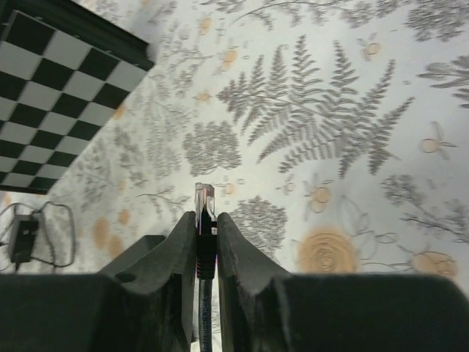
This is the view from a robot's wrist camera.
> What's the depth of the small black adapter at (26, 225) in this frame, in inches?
21
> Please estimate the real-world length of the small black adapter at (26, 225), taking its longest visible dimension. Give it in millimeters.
82
